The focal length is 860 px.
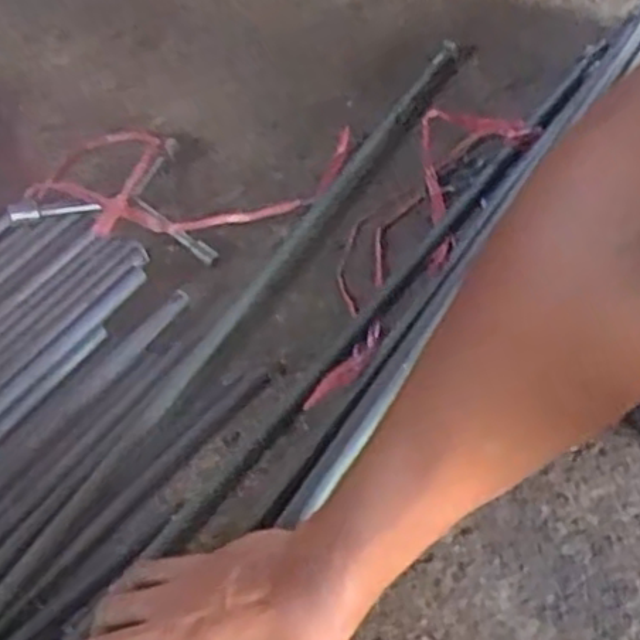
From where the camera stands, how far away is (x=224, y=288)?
2.198ft

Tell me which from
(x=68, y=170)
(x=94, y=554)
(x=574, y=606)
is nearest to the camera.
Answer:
(x=574, y=606)

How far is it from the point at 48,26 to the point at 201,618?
723mm

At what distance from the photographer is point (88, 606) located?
0.497 metres

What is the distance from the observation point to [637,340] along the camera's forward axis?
291mm

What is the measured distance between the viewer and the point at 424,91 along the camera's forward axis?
0.767 m

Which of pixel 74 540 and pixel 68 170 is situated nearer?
pixel 74 540

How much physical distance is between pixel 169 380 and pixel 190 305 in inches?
2.55

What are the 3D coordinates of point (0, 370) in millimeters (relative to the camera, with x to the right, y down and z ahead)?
(-217, 35, 602)

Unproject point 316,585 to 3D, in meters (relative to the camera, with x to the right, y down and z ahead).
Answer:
(-0.002, 0.122, 0.390)

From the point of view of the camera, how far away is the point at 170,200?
73.5 cm

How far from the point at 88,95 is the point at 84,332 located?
0.313m

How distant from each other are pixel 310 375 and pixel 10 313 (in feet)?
0.744

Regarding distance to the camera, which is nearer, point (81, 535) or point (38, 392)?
point (81, 535)

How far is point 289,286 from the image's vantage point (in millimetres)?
646

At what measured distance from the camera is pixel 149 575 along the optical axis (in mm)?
459

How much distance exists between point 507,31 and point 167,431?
1.729ft

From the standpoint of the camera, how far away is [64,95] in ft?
2.740

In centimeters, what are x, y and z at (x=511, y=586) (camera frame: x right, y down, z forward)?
(10.9, 15.2, 47.8)

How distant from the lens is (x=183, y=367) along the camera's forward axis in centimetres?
61.0

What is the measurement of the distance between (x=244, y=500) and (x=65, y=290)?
21.9 cm

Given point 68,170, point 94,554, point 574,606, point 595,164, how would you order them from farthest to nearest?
point 68,170, point 94,554, point 574,606, point 595,164

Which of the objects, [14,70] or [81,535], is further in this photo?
[14,70]
